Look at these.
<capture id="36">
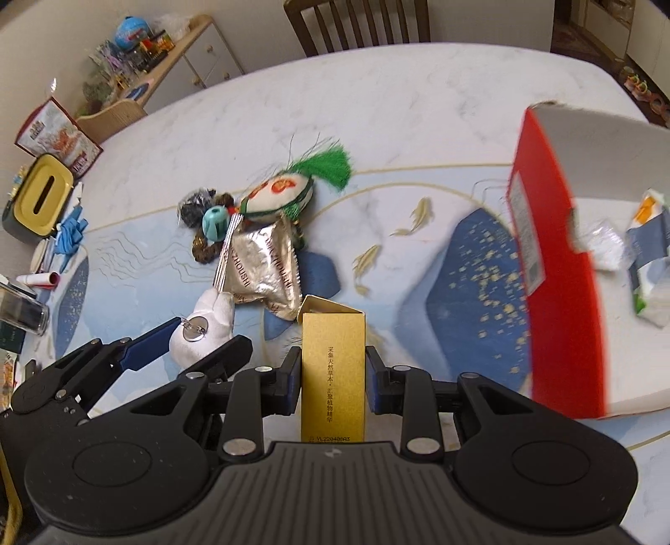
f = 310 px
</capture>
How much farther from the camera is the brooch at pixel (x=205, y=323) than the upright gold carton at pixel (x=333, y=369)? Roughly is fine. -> approximately 5 cm
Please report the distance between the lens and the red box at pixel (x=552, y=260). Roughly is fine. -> approximately 17 cm
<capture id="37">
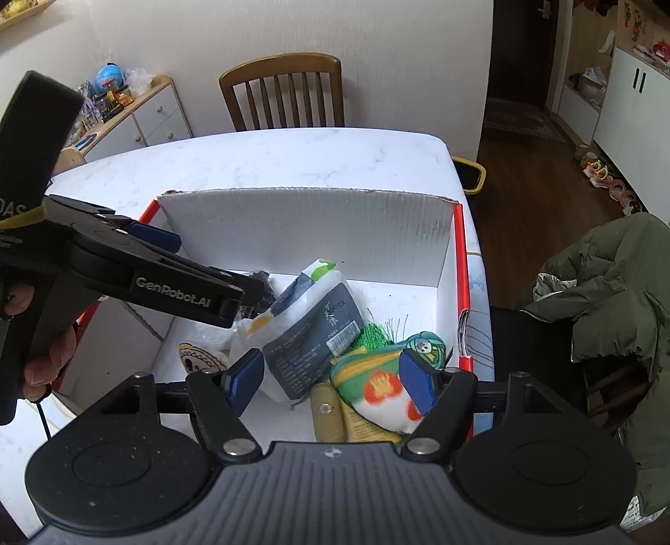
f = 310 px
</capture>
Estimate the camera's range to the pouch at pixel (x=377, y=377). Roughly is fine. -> approximately 18 cm
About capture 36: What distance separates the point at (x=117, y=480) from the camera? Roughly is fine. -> approximately 4 cm
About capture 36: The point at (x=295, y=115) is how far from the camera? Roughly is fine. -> approximately 39 cm
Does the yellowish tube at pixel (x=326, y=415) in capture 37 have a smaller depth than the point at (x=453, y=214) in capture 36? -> yes
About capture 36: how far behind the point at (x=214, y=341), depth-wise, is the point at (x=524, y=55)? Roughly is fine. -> approximately 17 cm
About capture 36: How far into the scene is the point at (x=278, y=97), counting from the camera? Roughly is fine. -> approximately 42 cm
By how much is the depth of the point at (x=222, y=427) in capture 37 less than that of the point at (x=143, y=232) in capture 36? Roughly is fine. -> 33 cm
